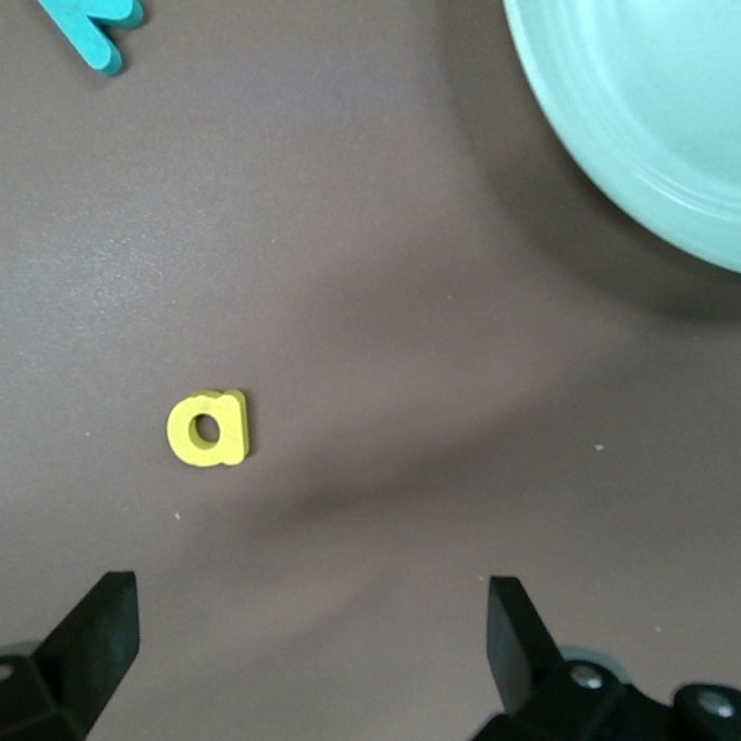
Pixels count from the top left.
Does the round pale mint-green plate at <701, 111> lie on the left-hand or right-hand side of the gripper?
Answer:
right
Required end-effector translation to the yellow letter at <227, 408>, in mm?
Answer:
left: 31 mm; up: 44 mm; forward: 37 mm
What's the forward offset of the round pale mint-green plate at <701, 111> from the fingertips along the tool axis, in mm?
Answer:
29 mm
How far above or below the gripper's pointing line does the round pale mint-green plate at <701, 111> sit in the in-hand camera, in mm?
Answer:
up: 136 mm
